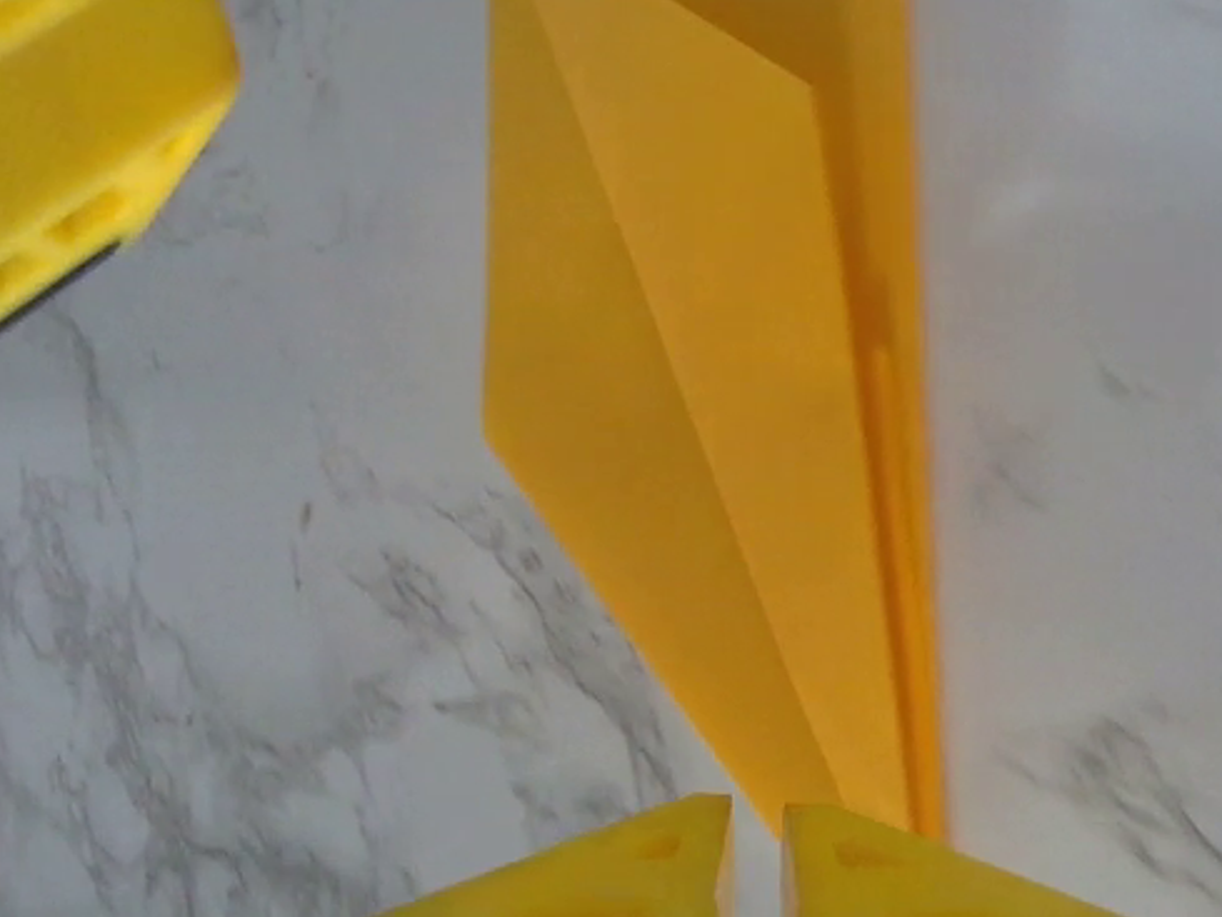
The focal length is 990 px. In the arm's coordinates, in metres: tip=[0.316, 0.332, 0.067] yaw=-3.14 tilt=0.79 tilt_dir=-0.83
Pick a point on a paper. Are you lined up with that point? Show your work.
Paper: at (708, 418)
Where the gripper would land if lowered vertically: (979, 769)
Error right in the picture: about -0.044 m
Error up in the picture: about 0.053 m
Picture right, in the arm's axes = (cos(yaw), sin(yaw)) = (cos(-3.14), sin(-3.14)) = (-1.000, -0.002)
Picture up, in the arm's axes = (-sin(yaw), cos(yaw)) = (0.002, -1.000)
Move = error right * picture right + error up * picture up = -0.044 * (-1.000, -0.002) + 0.053 * (0.002, -1.000) = (0.044, -0.053) m
New position = tip + move = (0.316, 0.332) + (0.044, -0.053) = (0.360, 0.279) m
Length of the move = sqrt(0.044^2 + (-0.053)^2) = 0.069 m
Lined up (within 0.02 m)? 0.069 >= 0.02, so no
